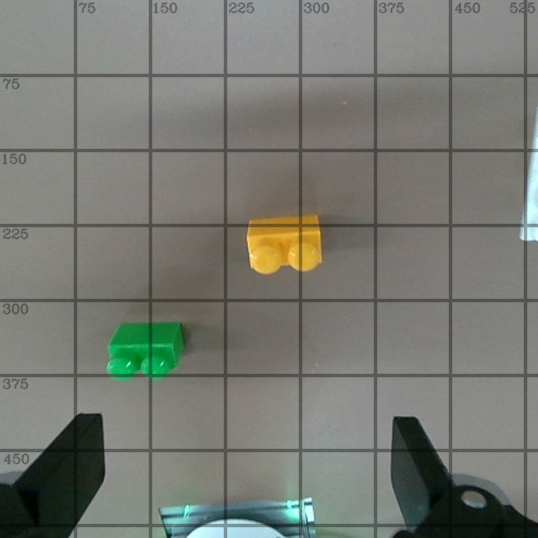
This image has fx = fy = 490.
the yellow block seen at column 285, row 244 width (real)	6.2 cm
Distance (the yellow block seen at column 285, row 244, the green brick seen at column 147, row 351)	17.3 cm
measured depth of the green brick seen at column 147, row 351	46.5 cm
